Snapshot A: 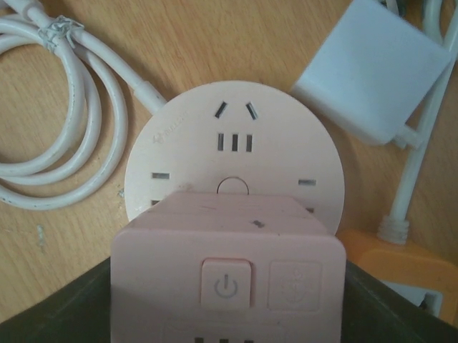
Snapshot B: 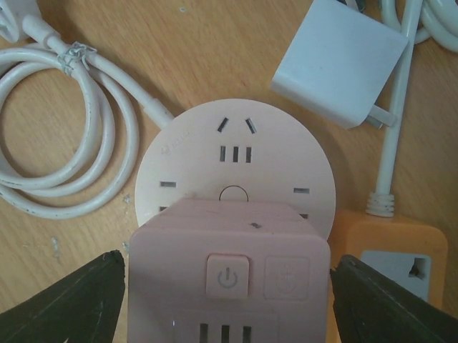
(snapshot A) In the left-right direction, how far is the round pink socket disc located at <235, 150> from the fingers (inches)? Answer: right 0.1 inches
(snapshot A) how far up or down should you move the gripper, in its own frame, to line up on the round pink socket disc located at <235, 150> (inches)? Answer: up 1.0 inches
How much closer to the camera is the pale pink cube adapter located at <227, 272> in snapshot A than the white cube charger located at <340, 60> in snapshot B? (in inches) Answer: 2.7 inches
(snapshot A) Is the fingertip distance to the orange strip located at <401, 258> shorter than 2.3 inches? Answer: no
